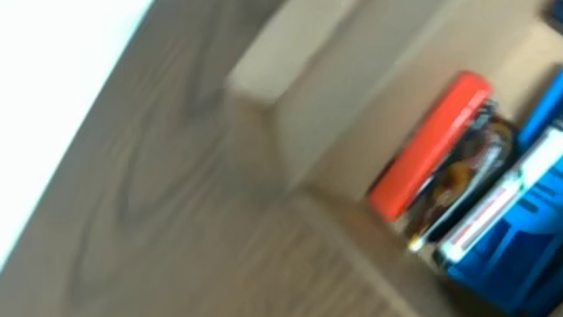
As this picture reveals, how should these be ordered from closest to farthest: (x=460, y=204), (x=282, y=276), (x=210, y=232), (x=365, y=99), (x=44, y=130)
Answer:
1. (x=365, y=99)
2. (x=460, y=204)
3. (x=282, y=276)
4. (x=210, y=232)
5. (x=44, y=130)

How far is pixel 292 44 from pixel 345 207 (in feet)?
0.474

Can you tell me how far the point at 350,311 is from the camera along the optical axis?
14.35 inches

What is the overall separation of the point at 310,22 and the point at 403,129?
124mm

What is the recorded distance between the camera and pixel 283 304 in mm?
391

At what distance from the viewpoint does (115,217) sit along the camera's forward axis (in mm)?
487

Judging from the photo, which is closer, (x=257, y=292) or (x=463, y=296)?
(x=463, y=296)

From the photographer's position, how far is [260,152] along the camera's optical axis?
423 millimetres

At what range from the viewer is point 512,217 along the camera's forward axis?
29.5cm

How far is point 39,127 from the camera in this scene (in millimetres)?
513

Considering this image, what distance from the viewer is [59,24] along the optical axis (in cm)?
47.2

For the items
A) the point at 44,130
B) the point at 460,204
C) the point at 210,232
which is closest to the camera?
the point at 460,204

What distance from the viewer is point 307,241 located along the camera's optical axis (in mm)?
390

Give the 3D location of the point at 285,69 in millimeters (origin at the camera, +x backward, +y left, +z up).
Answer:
(-412, -4, 66)

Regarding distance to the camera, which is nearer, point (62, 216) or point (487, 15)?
point (487, 15)

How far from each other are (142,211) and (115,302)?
0.268 ft

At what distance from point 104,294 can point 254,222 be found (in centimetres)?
16.2

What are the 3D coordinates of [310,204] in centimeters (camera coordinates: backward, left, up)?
(-29.0, -1.6, -2.5)

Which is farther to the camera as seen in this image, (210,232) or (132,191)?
(132,191)

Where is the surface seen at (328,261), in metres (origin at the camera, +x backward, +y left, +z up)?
(-0.379, -0.034, -0.073)

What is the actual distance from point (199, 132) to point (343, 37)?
14.3cm

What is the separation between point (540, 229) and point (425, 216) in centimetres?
6.9

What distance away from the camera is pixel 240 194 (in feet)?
1.397
